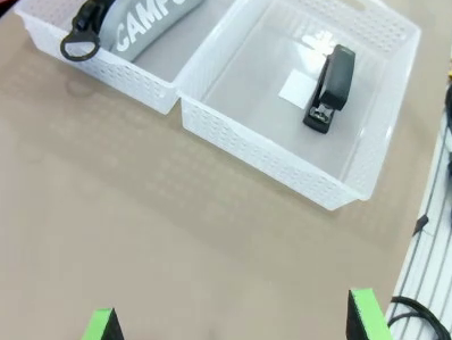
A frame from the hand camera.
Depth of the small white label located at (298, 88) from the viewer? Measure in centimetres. 49 cm
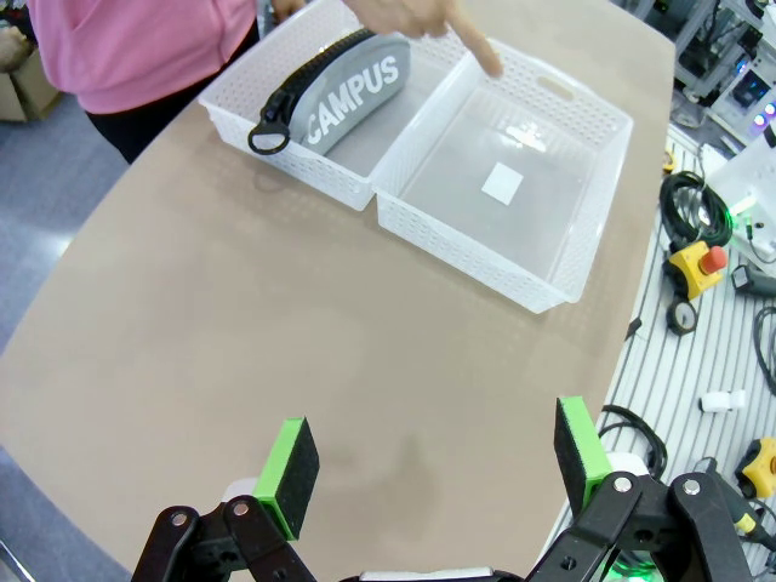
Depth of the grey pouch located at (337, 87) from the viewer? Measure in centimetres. 44 cm
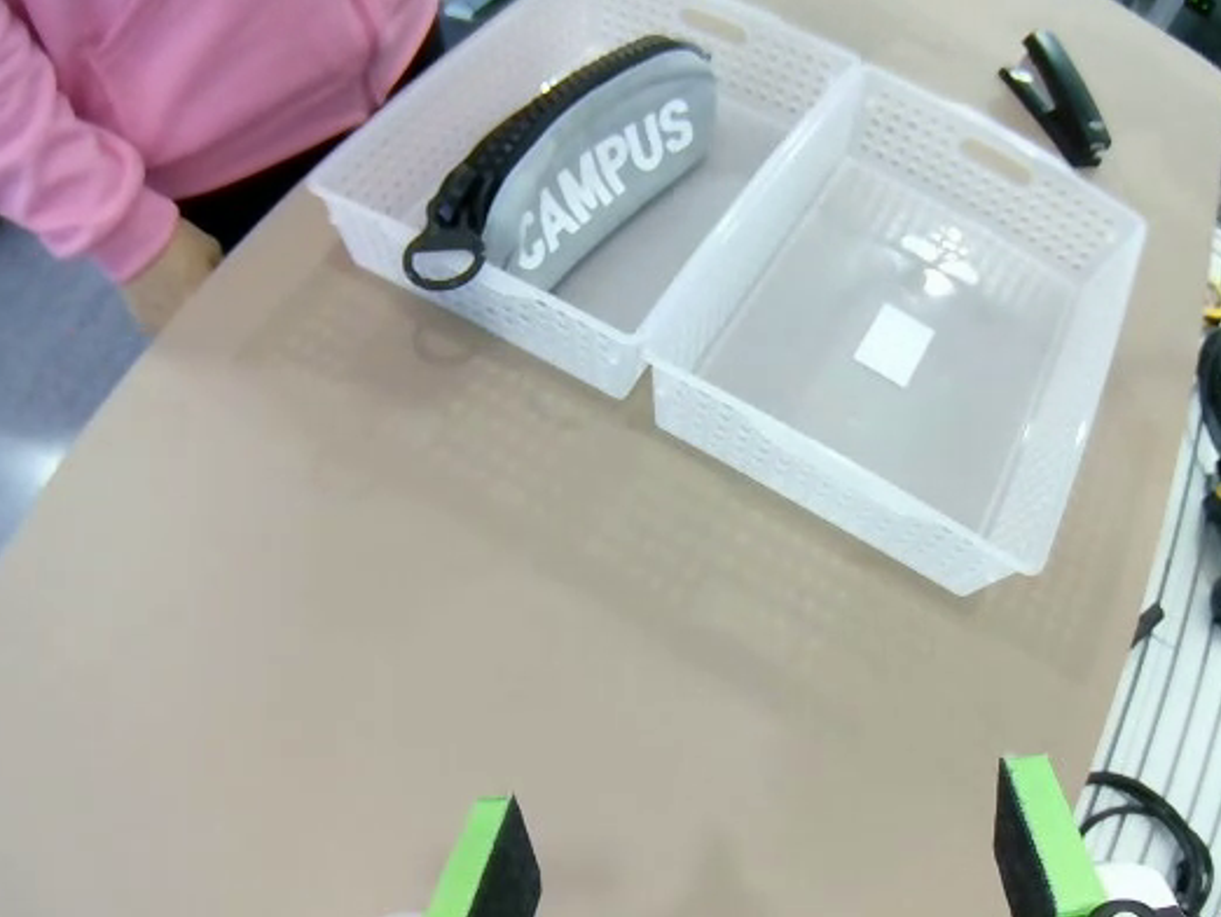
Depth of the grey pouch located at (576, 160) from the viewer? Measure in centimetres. 44 cm
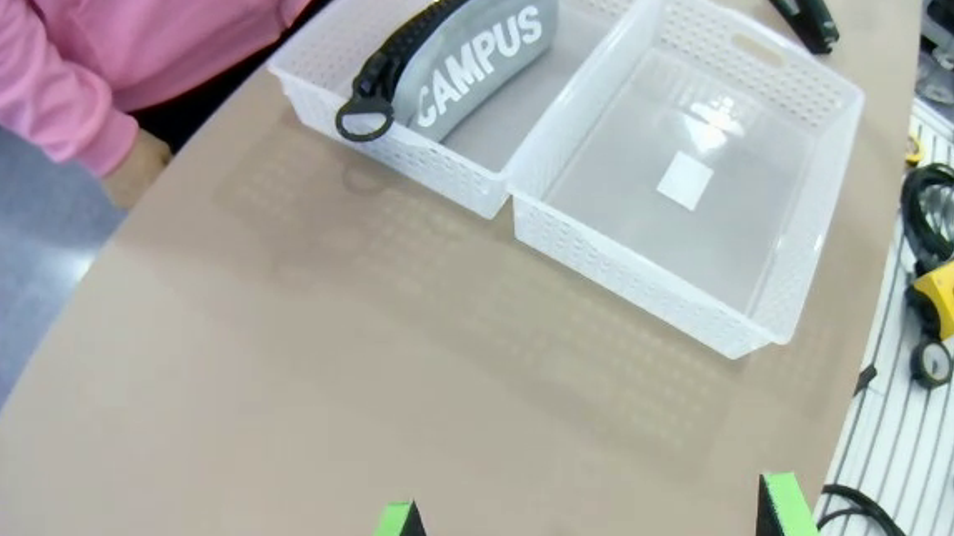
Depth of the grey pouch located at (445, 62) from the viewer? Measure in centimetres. 43 cm
